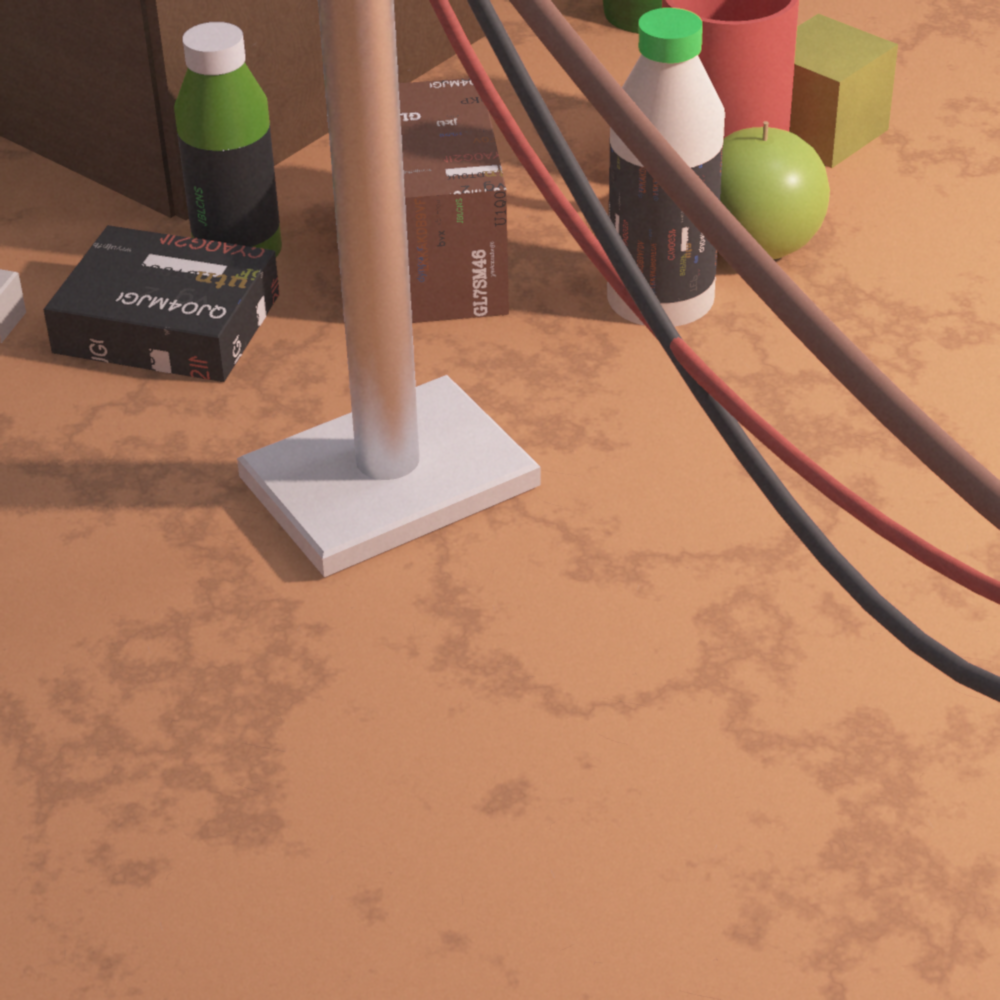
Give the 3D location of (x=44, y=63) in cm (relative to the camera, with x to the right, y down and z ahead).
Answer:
(-25.1, -24.1, 118.9)

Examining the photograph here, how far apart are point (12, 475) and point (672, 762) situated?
35.6 centimetres

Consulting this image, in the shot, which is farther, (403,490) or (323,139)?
(323,139)

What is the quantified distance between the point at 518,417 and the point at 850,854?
0.304m

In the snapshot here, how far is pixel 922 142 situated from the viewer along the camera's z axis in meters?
1.233

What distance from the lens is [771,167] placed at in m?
1.103

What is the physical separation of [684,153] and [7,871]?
46.3cm

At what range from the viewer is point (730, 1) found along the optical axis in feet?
3.873

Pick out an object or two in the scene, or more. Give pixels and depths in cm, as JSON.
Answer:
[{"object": "bottle", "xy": [697, 139], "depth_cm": 103.5}]

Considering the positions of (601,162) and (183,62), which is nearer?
(183,62)

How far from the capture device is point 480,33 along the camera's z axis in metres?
1.332

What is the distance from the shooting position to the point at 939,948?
80.5 centimetres

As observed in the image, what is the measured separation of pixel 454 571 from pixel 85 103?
0.390 m

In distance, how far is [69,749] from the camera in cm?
89.0

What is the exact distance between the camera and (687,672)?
0.917 metres

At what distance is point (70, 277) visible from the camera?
1.097 meters

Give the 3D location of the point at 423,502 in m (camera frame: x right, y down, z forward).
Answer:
(-0.035, 0.001, 0.981)

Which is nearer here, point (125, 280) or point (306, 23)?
point (125, 280)
